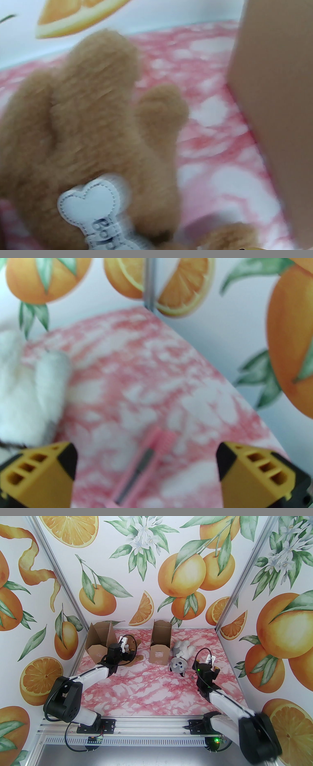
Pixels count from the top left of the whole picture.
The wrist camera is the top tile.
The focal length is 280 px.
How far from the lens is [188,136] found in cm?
29.3

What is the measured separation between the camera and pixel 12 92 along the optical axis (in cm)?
32.8

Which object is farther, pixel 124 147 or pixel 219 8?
pixel 219 8

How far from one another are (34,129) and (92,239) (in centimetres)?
7.5

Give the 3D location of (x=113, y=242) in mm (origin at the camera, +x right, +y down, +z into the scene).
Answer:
(-20, 58, 126)

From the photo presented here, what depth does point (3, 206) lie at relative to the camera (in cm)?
23.4

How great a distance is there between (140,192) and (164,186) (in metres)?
0.03

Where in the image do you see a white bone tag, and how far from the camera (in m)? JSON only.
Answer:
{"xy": [104, 223], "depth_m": 0.128}

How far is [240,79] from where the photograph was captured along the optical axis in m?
0.30

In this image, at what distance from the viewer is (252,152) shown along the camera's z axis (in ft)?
0.93

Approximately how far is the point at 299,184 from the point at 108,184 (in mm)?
180

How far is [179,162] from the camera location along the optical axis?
0.896 feet

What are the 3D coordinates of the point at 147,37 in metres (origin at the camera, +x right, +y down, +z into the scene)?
(-0.010, -0.131, 0.400)

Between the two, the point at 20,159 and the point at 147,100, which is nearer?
the point at 20,159

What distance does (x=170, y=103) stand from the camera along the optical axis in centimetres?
21.9

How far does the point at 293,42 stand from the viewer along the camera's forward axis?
0.636 ft

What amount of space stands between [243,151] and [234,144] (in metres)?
0.01

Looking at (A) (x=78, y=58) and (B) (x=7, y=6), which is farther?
(B) (x=7, y=6)
